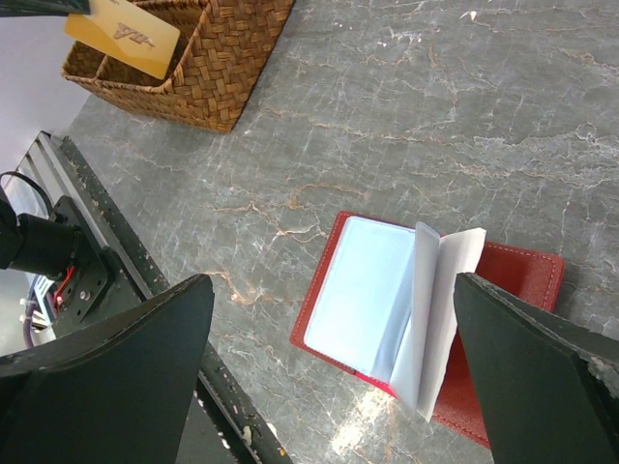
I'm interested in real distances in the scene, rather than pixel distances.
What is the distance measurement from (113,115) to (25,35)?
0.648 ft

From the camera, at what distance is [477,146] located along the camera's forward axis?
0.270 meters

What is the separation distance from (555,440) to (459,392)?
6.02 inches

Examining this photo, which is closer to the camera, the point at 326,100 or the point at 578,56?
the point at 578,56

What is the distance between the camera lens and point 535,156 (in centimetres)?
24.6

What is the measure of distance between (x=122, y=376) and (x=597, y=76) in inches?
11.31

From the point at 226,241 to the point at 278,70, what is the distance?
17.6cm

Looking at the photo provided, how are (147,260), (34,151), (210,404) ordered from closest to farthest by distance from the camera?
(210,404), (147,260), (34,151)

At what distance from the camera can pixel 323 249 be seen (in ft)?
1.020

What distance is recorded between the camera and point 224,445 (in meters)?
0.312

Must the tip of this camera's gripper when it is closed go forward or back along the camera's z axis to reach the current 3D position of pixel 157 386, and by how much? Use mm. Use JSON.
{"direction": "back", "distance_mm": 44}

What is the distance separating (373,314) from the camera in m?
0.262

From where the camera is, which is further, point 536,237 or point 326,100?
point 326,100

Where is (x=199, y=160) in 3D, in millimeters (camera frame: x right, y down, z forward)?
(-113, -74, 441)

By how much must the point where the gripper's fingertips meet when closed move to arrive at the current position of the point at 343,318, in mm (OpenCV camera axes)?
(14, 39, 125)

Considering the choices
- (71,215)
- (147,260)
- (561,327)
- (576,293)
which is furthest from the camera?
(71,215)

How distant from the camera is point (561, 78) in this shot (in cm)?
25.1

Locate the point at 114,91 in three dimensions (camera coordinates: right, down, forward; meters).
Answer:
(-0.206, -0.149, 0.455)

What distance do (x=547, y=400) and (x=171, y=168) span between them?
44.5 cm

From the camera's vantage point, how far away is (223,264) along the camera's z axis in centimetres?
37.3

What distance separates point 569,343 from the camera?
0.261 feet

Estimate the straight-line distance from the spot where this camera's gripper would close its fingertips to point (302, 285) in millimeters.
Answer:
170

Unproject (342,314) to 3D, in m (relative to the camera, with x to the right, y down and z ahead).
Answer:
(0.023, 0.055, 0.275)

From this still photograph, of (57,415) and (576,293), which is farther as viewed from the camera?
(576,293)

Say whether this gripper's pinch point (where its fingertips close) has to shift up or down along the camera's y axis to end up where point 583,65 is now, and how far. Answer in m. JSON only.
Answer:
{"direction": "up", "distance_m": 0.121}

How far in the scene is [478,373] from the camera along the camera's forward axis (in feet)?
0.398

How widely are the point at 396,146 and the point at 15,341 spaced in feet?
1.724
